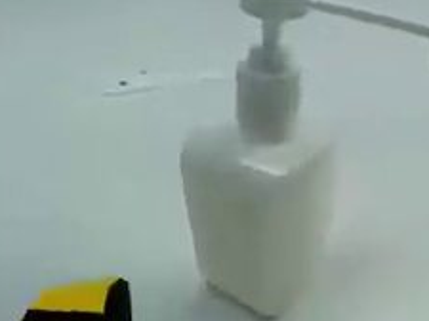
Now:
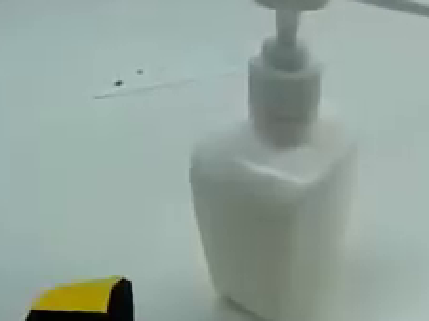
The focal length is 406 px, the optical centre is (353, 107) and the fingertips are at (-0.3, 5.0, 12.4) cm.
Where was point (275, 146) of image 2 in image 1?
[258, 142]
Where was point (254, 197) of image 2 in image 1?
[238, 189]
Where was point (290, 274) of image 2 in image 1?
[270, 260]
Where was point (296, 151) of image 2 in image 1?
[277, 147]
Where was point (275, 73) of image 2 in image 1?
[259, 75]
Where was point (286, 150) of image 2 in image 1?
[268, 146]
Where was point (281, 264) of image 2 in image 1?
[261, 251]
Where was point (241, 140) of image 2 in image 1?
[227, 135]
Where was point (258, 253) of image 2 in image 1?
[240, 239]
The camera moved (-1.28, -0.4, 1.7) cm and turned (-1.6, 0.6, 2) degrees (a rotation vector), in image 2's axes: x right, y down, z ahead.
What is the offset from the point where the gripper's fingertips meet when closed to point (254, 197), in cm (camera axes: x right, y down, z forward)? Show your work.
Same point in image 1: (238, 189)
Lens distortion: too large to triangulate
Estimated depth ≈ 15.9 cm
Right of the camera ≈ -4.0 cm
Down from the camera ≈ 3.7 cm
Offset = (right, down, depth) - fingertips = (-4.0, 3.7, 15.9) - (-0.3, 5.0, 12.4) = (-3.7, -1.3, 3.5) cm
Between the fingers? no
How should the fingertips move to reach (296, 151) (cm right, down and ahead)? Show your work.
Same point in image 1: (277, 147)
Lens distortion: small
Without the rotation = (277, 147) rotated by (1.6, -0.6, -2) degrees = (274, 138)
Shift in x = 274 - 296 = -22 px
Pixels from centre = 274 - 353 = -79 px
Depth = (focal length * move right - pixels from centre * move ahead) / shift = (406 * (-1.28) - (-79) * 1.7) / (-22) = (-519.68 - (-134.3)) / (-22) = -385.38 / (-22) = 17.5 cm
Right of the camera = (x - centre x) * depth / focal length = (296 - 353) * 17.5 / 406 = -2.5 cm
Down from the camera = (y - centre y) * depth / focal length = (151 - 107) * 17.5 / 406 = 1.9 cm
Offset = (right, down, depth) - fingertips = (-2.5, 1.9, 17.5) - (-0.3, 5.0, 12.4) = (-2.2, -3.1, 5.1) cm
Between the fingers? no
